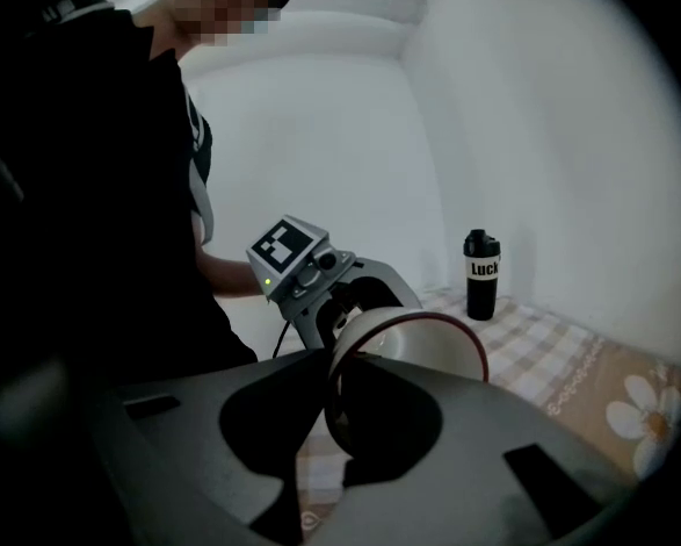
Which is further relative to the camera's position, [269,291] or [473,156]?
[473,156]

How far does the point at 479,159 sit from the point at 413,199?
0.28 metres

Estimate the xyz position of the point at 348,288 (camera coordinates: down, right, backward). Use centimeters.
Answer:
(1.7, 0.9, -18.6)

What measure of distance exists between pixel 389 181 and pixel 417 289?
43.0 centimetres

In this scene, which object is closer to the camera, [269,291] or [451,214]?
[269,291]

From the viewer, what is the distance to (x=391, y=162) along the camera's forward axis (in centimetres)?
58.7

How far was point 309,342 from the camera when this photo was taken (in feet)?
0.54

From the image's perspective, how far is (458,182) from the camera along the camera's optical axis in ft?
1.68

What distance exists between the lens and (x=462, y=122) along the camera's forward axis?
0.39m

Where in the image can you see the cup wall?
[426,339]

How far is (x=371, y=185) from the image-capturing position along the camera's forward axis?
59.6 centimetres

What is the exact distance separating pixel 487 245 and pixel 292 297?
1.351 ft

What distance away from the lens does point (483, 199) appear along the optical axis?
43.4 centimetres

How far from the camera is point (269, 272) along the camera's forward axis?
0.554 feet

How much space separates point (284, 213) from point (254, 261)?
18.39 inches

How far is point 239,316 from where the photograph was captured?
23.71 inches

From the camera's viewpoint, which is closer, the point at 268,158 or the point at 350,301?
the point at 350,301

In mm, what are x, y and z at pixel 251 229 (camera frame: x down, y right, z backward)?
(-157, -326, -580)
